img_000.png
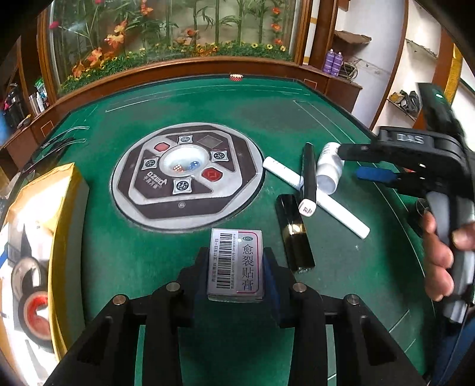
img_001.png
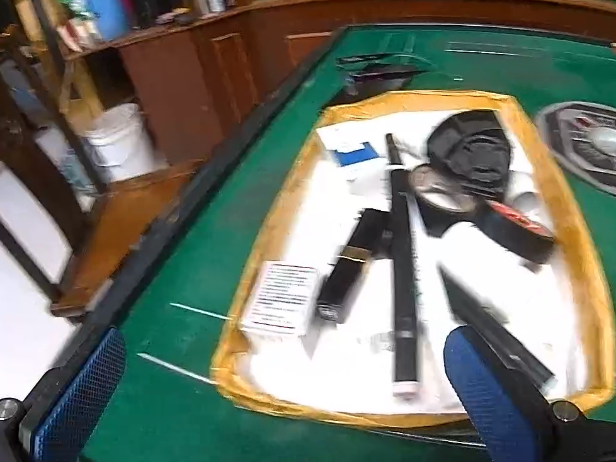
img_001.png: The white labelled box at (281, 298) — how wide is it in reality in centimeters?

About 3.5 cm.

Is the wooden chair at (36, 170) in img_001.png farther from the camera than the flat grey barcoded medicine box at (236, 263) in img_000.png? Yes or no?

Yes.

